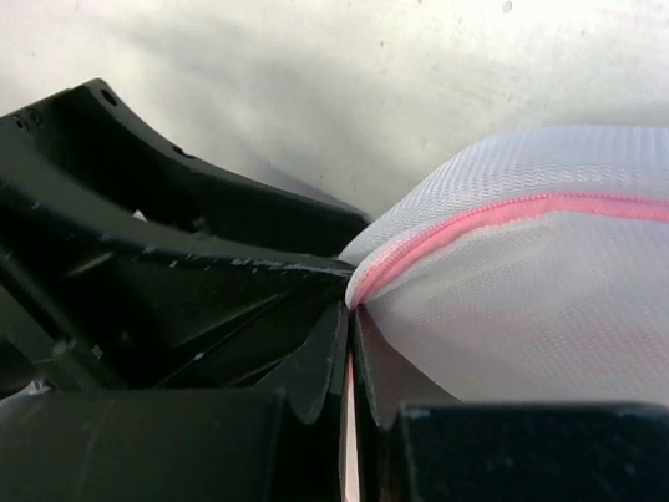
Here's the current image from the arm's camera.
In the depth comparison of pixel <40, 435> and pixel <633, 192>, the closer one is pixel <40, 435>.
As far as I can tell, pixel <621, 28> is 0.13 m from the camera.
Along the camera's viewing axis, pixel <290, 322> is 0.15 m out.
The estimated depth of pixel <185, 160> from the camera is 0.19 m.
Pixel <138, 101> lies at roughly 0.29 m from the camera.
The camera depth at pixel <527, 100> is 0.15 m.
